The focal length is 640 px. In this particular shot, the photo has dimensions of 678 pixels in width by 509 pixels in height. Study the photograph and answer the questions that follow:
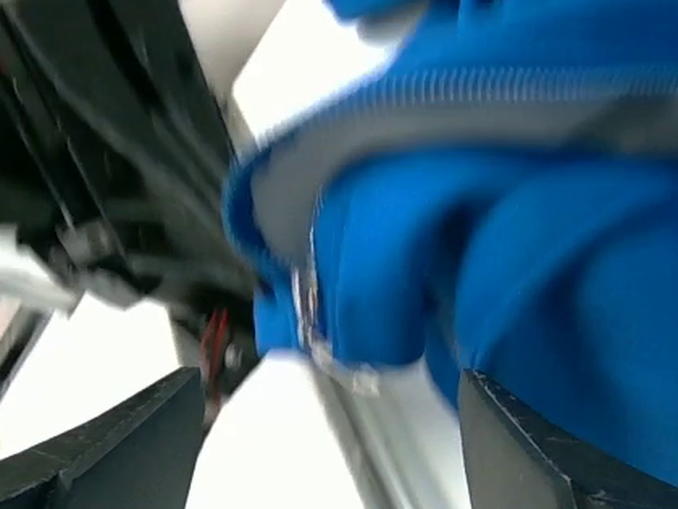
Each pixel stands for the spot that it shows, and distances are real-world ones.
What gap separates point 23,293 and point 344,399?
1.699 ft

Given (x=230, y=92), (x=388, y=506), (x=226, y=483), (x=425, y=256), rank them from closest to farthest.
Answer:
(x=425, y=256) < (x=388, y=506) < (x=226, y=483) < (x=230, y=92)

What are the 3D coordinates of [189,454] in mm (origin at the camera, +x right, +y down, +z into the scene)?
(-32, 43, 135)

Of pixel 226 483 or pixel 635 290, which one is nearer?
pixel 635 290

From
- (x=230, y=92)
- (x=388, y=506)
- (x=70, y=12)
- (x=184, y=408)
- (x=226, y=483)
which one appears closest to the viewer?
(x=184, y=408)

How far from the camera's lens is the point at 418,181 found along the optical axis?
156 mm

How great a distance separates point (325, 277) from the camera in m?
0.17

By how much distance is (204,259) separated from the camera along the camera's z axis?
0.24 m

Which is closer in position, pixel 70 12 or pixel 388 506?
pixel 70 12

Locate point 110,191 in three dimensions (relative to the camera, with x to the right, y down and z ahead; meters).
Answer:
(-0.086, -0.023, 0.242)

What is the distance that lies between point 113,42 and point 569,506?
210mm

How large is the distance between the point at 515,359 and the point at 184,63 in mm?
157

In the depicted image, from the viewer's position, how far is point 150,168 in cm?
21.7

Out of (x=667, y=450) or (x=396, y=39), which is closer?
(x=667, y=450)

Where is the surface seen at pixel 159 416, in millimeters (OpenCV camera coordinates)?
(-32, 29, 113)

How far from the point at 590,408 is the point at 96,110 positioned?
6.95 inches

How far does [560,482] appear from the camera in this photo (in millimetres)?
79

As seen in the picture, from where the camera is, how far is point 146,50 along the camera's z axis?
0.23 metres

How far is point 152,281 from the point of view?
448mm

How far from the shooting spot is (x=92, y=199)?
25.0 centimetres

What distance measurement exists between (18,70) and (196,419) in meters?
0.15

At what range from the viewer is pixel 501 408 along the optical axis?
11.2 cm

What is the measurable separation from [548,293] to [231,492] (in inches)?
13.31
